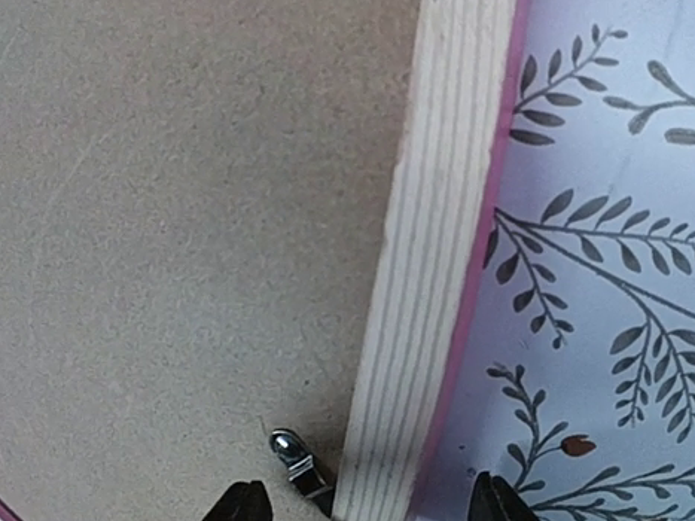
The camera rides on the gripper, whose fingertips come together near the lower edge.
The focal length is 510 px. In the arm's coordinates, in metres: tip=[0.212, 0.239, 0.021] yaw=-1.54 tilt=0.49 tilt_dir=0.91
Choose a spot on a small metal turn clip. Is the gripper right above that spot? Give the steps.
Small metal turn clip: at (308, 474)
Going straight down, the gripper lands at: (370, 498)
Error right in the image ≈ -0.017 m
Error up in the image ≈ 0.001 m
Image right, in the arm's axes = (cos(yaw), sin(yaw)) = (cos(-1.54), sin(-1.54)) = (0.031, -1.000)
Image up, in the arm's axes = (-sin(yaw), cos(yaw)) = (1.000, 0.031)
Move = error right · image right + error up · image up = -0.017 · (0.031, -1.000) + 0.001 · (1.000, 0.031) = (0.000, 0.017) m
Goal = tip + move = (0.212, 0.239) + (0.000, 0.017) = (0.212, 0.256) m
Length of the move = √(0.000² + 0.017²) = 0.017 m
Lined up (within 0.02 m)? 0.017 < 0.02, so yes
